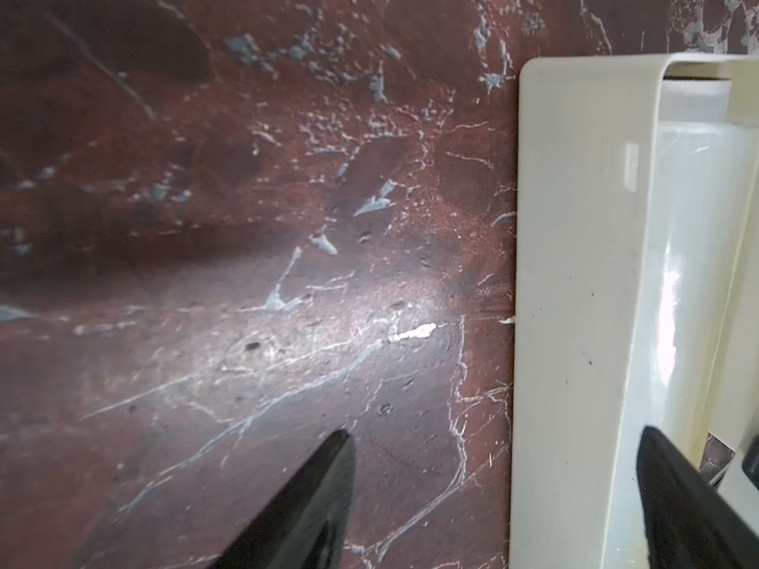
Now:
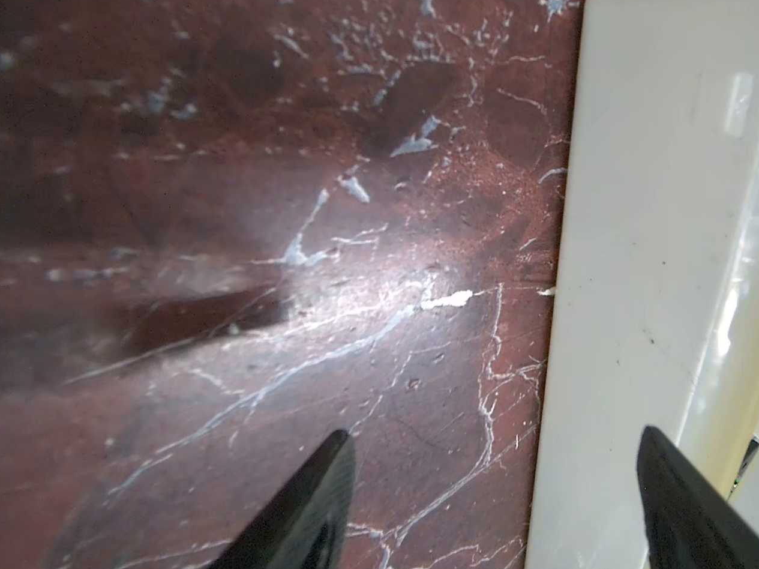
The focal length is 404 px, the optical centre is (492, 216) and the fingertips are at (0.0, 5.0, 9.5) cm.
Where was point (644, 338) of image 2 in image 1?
[584, 360]
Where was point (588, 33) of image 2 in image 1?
[522, 102]
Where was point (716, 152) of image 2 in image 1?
[618, 203]
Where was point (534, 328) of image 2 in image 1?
[498, 354]
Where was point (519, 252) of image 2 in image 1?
[478, 287]
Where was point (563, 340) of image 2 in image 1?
[523, 364]
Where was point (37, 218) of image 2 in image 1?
[68, 286]
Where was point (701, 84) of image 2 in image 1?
[605, 149]
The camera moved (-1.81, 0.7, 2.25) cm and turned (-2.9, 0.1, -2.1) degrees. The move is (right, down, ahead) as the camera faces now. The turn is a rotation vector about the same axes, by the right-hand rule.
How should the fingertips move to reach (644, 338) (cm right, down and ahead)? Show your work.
Match in image 1: (584, 360)
Lens distortion: small
With the camera's turn undone = (584, 360) rotated by (2.9, -0.1, 2.1) degrees = (577, 340)
Shift in x = 577 - 644 = -67 px
Pixels from centre = 577 - 492 = 85 px
Depth = (focal length * move right - pixels from centre * move ahead) / shift = (404 * (-1.81) - 85 * 2.25) / (-67) = (-731.24 - 191.25) / (-67) = -922.49 / (-67) = 13.8 cm
Right of the camera ≈ 5.2 cm
Down from the camera ≈ 3.9 cm
Offset = (right, down, depth) - fingertips = (5.2, 3.9, 13.8) - (0.0, 5.0, 9.5) = (5.2, -1.1, 4.3) cm
Between the fingers? no
